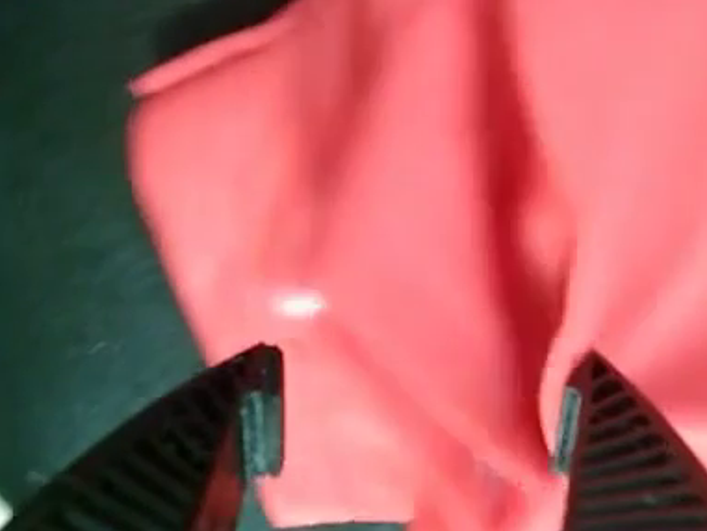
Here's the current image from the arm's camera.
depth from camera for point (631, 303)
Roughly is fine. 15 cm
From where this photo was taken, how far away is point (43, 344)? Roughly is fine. 19 cm
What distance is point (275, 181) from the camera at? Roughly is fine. 15 cm
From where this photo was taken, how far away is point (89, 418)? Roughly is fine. 21 cm
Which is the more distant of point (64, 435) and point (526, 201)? Point (64, 435)
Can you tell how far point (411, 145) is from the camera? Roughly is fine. 14 cm
